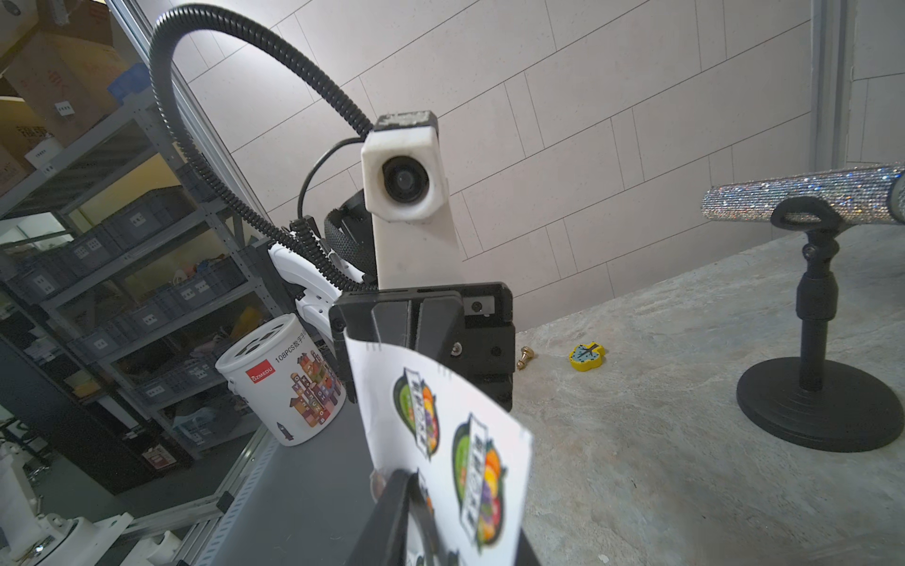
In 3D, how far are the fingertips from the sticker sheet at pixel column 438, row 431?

34 mm

